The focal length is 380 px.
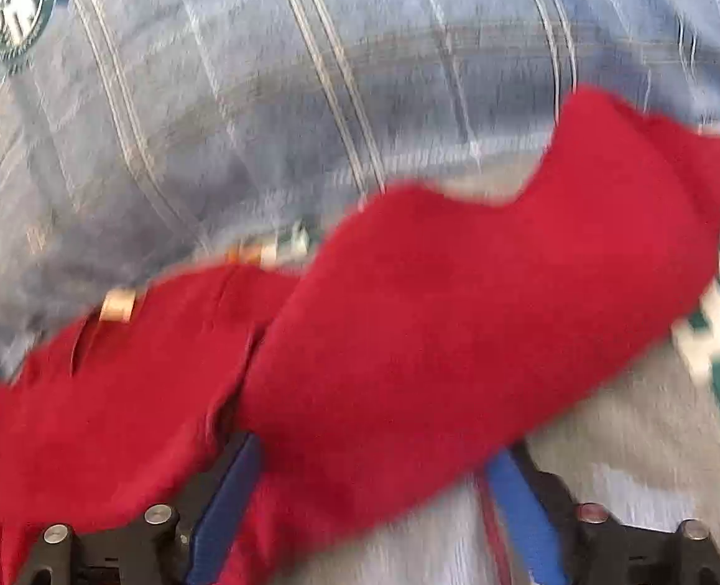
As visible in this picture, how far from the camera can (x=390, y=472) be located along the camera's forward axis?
103 millimetres

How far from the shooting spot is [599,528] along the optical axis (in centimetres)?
5.5

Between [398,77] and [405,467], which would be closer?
[405,467]

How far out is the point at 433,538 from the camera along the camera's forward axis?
0.095 m

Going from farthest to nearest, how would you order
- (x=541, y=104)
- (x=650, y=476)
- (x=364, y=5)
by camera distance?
(x=541, y=104) → (x=364, y=5) → (x=650, y=476)

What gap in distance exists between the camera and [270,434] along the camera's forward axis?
0.111m

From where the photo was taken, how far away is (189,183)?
25.5 cm

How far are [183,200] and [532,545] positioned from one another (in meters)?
0.294

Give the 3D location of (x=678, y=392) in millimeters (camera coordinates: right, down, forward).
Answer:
(109, 30, 93)

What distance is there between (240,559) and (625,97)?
1.145ft

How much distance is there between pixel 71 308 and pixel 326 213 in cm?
29.3

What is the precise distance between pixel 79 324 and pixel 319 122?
0.278 m

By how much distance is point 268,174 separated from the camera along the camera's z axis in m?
0.256

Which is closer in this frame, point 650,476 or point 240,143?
point 650,476

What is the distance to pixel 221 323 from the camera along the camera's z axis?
0.193 metres

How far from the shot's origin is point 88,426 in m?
0.176

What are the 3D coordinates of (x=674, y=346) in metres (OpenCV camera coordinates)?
(0.116, 0.016, 0.104)

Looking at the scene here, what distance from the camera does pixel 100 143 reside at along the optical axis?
0.762ft

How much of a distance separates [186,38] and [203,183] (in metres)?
0.112

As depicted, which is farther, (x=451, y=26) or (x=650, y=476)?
(x=451, y=26)

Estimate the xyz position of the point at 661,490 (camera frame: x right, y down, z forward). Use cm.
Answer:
(9.0, 5.6, 7.5)

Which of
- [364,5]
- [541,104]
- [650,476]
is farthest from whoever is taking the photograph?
[541,104]

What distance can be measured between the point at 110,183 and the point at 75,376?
6.03 inches
